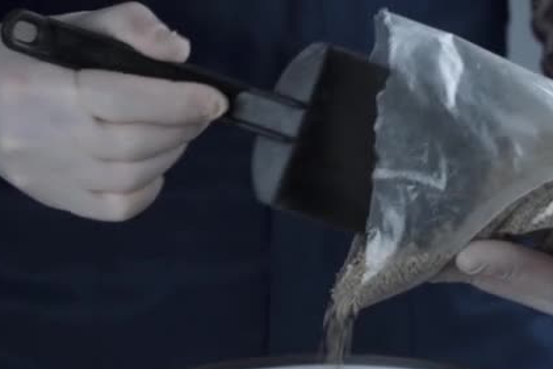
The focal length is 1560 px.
(1) how far is the transparent plastic bag at (x=505, y=168) from the black scraper tool at (x=283, y=120) in real life
[centimetres]
Solution: 13.8 cm.
(2) camera to the black handle of scraper distance pls
[centimetres]
Solution: 96.2 cm.
(3) Give me the range from the camera to the transparent plastic bag at (x=505, y=168). [centimetres]
Solution: 89.9 cm.
(4) camera to the black scraper tool distance pls
[centimetres]
Solution: 93.9 cm.
(5) Is the spot at (x=346, y=11) more in the foreground than the spot at (x=124, y=162)?
Solution: No.
(6) How far into the scene is the spot at (x=527, y=162), counting from the camera, in centimetres?
Solution: 89.4 cm.
(7) How far off is the spot at (x=124, y=162) from the black handle of scraper at (x=120, y=59), in centimetres?
Solution: 10.7 cm.
